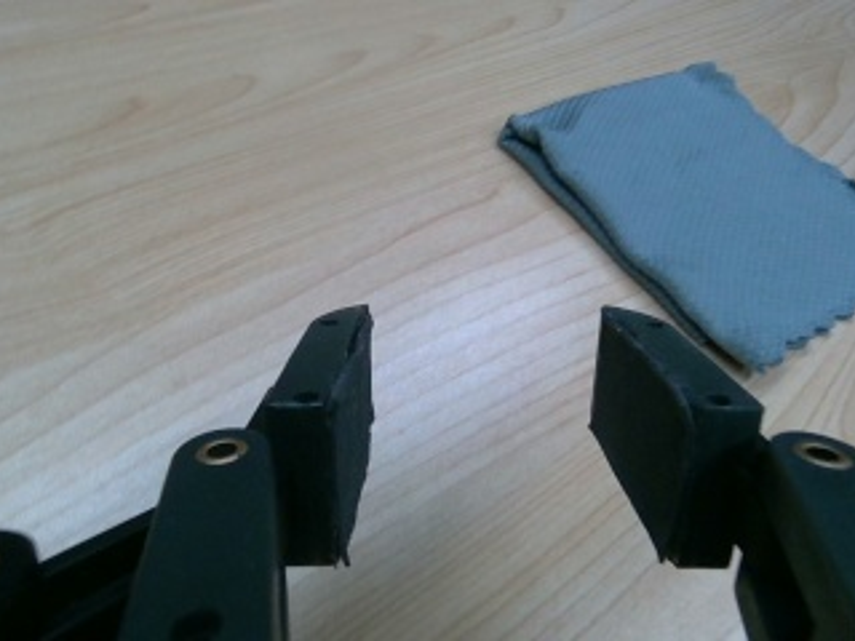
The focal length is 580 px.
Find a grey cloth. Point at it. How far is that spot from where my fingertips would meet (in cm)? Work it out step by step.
Where the fingertips would meet: pixel (477, 359), depth ≈ 11.4 cm
Grey cloth: pixel (754, 239), depth ≈ 20.9 cm
Forward = object depth − fingertip depth = 20.9 − 11.4 = 9.5 cm
Right of the fingertips ≈ 10.9 cm
Down from the fingertips ≈ -3.7 cm
Distance = √(forward² + right² + down²) = √(9.5² + 10.9² + (-3.7)²) = 14.9 cm
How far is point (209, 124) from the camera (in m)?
0.204
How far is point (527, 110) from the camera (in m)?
0.237
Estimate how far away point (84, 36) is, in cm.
22.3
